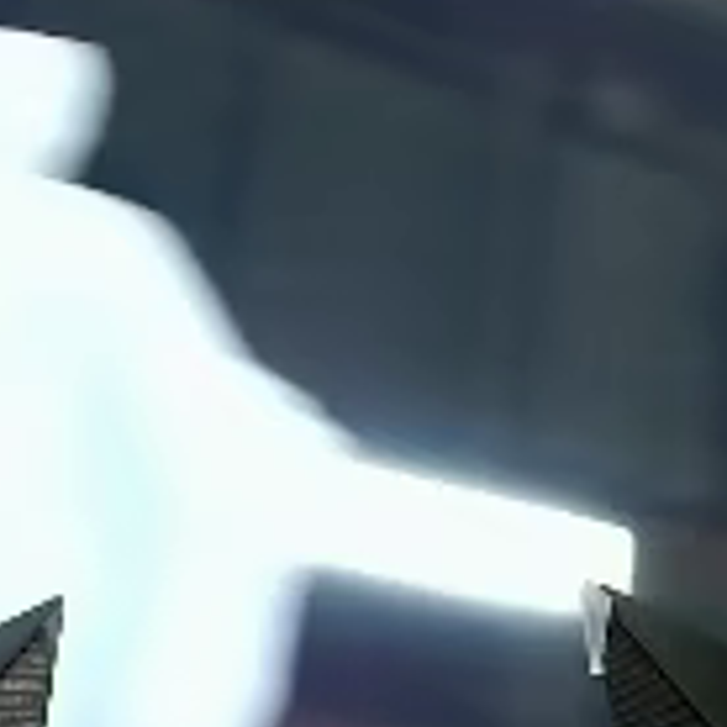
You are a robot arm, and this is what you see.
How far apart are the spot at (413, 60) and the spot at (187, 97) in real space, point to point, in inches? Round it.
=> ~4 in
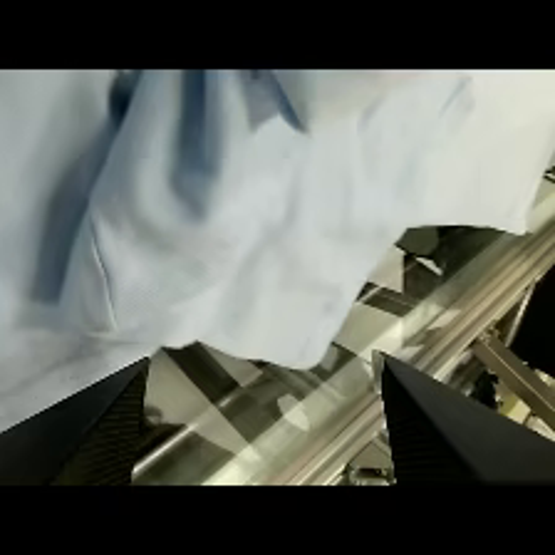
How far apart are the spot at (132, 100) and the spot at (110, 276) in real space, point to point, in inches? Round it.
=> ~2 in
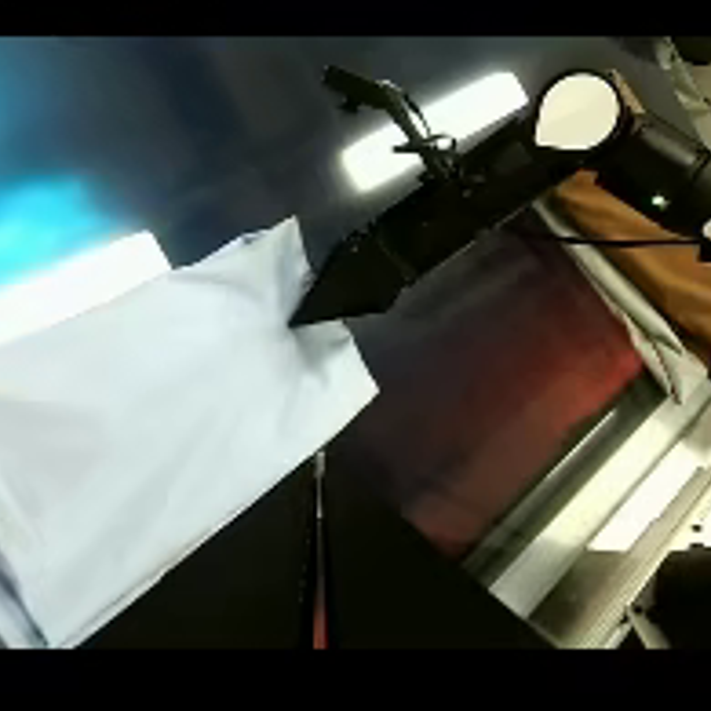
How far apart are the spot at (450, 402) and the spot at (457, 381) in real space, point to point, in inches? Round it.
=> ~1 in
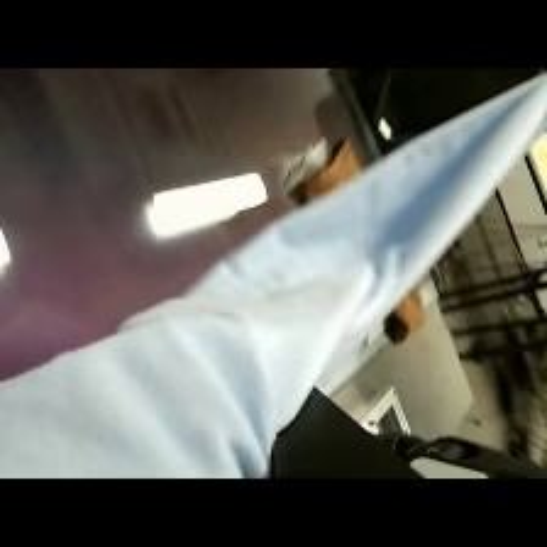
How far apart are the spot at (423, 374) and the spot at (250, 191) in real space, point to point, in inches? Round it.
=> ~20 in
